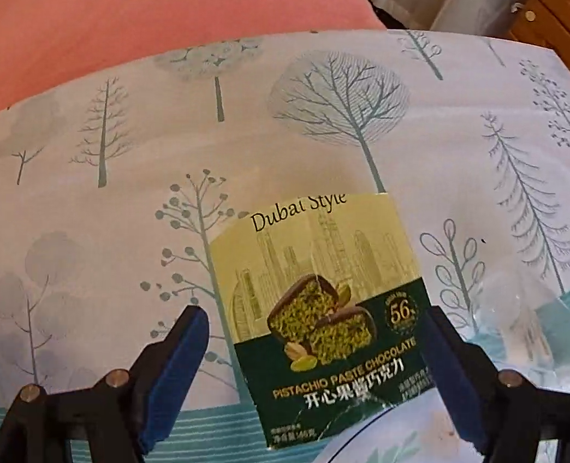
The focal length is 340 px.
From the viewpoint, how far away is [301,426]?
0.11 meters

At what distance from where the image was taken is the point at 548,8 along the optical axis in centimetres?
50.3

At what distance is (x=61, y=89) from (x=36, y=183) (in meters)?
0.09

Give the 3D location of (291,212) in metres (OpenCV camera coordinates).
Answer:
(0.002, -0.007, 0.129)

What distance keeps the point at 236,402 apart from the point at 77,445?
102 mm

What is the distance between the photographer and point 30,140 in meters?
0.19

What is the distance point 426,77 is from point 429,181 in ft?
0.31

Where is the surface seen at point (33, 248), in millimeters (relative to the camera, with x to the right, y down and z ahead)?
(-160, 12, 167)

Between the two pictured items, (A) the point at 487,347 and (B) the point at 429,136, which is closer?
(A) the point at 487,347

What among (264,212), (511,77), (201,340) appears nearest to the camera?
(201,340)

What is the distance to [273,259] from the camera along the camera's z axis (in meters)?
0.13

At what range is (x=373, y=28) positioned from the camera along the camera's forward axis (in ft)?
1.39

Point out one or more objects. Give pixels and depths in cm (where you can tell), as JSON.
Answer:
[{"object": "crumpled clear plastic wrapper", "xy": [530, 325]}, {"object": "tree-print tablecloth", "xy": [94, 227], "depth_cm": 17.3}]

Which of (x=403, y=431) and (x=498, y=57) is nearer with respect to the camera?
(x=403, y=431)

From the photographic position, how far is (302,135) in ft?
0.64

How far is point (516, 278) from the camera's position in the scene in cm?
16.6

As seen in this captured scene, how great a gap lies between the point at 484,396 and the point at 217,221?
0.15 metres

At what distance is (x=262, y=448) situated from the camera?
137 millimetres
